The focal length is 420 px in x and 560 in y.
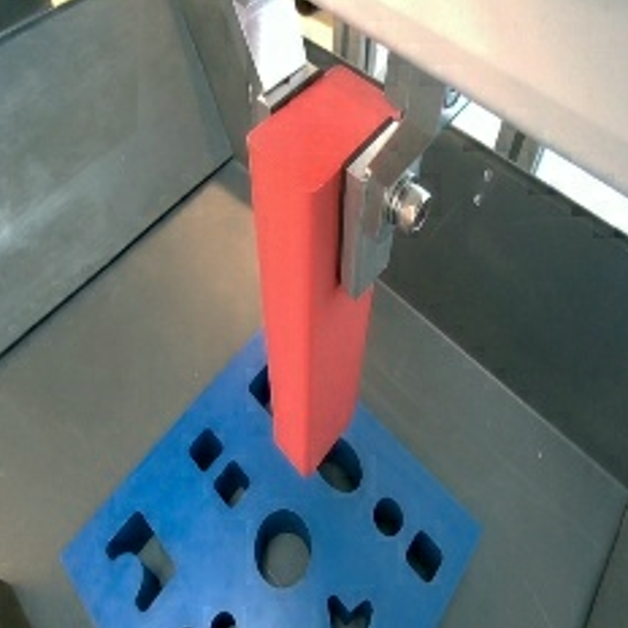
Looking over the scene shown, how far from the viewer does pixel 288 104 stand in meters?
0.123

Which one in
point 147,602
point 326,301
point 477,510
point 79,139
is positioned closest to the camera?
point 326,301

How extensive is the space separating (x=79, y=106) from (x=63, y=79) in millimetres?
25

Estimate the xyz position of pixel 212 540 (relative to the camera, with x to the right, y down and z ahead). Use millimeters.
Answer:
(-77, 128, 314)

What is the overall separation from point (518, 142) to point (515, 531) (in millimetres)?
268

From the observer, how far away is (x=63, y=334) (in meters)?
0.455

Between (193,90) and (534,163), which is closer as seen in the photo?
(534,163)

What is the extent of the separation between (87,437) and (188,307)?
0.469 ft

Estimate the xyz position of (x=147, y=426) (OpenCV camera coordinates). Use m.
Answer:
(-0.163, 0.083, 0.408)

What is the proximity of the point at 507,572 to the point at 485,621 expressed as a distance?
0.037 metres

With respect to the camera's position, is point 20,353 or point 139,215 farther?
point 139,215

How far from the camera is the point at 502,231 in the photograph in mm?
387

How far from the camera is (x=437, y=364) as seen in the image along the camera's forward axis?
44.5 centimetres

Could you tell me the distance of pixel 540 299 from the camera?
1.254 ft

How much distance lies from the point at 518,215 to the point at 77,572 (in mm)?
416

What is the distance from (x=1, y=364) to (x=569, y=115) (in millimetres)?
529

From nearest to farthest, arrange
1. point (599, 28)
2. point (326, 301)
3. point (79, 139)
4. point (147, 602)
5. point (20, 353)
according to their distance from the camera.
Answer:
1. point (599, 28)
2. point (326, 301)
3. point (147, 602)
4. point (20, 353)
5. point (79, 139)

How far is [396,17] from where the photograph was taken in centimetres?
8.1

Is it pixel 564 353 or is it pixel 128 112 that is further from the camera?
pixel 128 112

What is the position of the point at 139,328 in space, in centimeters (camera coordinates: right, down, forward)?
(-19.2, 1.2, 45.9)

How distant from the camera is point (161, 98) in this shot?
1.740ft

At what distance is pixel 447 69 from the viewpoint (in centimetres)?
7.8

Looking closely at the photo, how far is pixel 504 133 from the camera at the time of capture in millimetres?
412
